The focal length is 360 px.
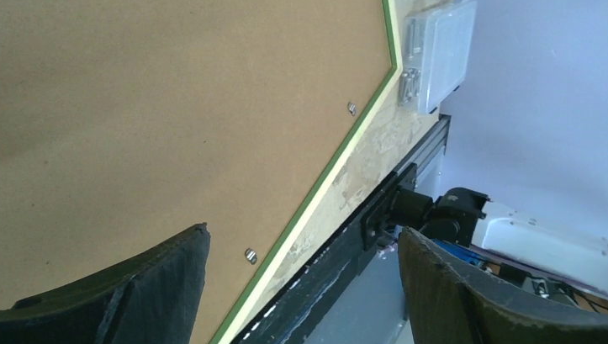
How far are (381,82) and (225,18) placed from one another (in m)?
0.258

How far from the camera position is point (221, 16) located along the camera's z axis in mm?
235

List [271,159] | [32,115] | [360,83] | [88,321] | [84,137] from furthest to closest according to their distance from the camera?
[360,83] > [271,159] > [84,137] > [32,115] > [88,321]

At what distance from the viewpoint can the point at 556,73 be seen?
0.628 m

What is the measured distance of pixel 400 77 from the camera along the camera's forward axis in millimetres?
509

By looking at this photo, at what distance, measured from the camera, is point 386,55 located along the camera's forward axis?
44.1 centimetres

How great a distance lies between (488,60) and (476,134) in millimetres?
161

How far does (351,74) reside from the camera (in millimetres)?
387

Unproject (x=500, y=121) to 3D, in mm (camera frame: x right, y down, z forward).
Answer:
(410, -105, 727)

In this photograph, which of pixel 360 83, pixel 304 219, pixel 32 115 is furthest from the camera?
pixel 360 83

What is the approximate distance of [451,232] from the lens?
0.524 m

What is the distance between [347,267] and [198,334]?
285 mm

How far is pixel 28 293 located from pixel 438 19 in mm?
507

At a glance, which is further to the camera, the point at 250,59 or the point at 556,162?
the point at 556,162

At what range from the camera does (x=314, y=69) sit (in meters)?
0.332

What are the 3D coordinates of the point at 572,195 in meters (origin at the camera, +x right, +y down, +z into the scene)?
(0.548, 0.048, 0.701)

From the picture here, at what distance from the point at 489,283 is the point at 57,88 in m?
0.195

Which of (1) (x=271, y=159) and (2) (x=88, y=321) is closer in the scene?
(2) (x=88, y=321)

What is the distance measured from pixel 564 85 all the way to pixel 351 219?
476 mm

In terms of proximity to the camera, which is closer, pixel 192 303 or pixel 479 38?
pixel 192 303

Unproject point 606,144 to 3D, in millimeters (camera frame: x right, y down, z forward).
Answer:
(555, -51, 626)

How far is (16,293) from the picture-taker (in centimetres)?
18.3

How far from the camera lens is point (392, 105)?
0.515 metres
